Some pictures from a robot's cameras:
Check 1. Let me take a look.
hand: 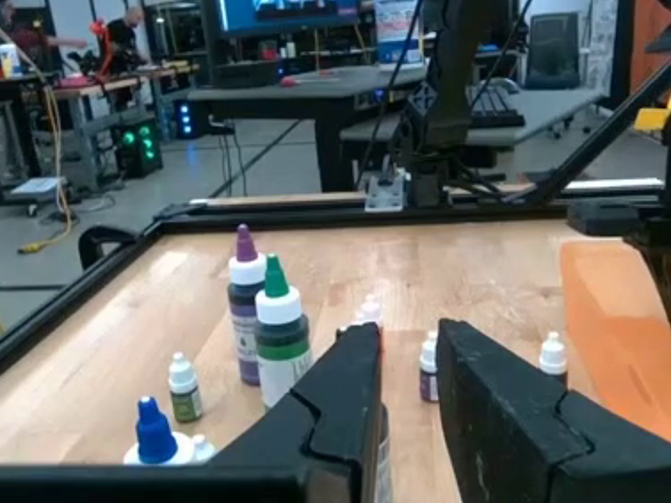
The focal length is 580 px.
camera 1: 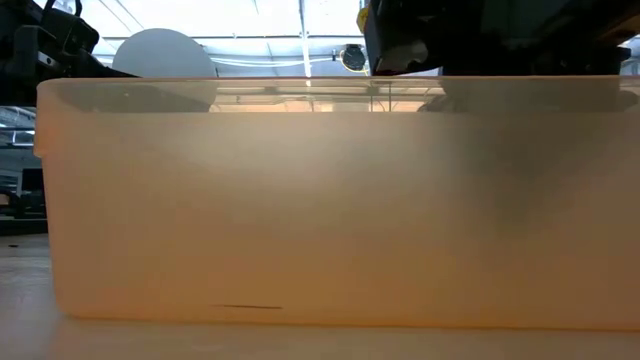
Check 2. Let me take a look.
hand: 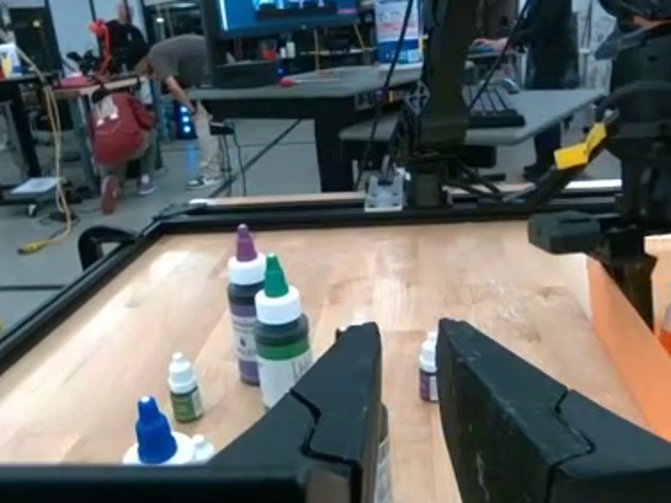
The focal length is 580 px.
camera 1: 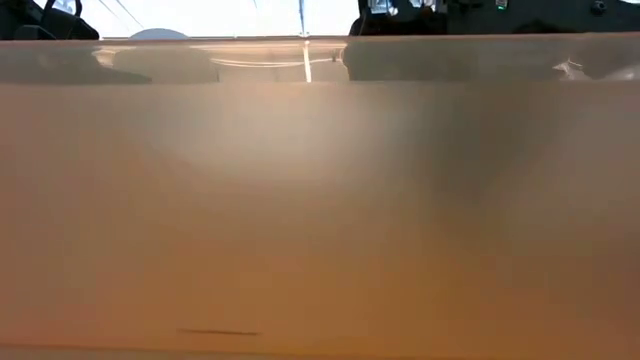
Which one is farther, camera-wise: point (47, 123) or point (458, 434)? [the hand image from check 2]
point (47, 123)
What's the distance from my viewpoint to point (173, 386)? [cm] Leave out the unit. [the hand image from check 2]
39.6
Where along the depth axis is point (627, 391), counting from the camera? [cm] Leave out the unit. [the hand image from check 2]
39.3
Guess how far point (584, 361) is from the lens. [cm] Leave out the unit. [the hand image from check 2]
43.0
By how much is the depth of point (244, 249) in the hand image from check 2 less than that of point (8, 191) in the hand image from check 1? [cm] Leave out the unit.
341.5
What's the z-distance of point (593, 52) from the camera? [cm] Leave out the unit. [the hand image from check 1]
482.3
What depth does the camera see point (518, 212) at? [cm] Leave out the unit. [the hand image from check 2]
74.3
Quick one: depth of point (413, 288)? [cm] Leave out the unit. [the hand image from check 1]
57.3
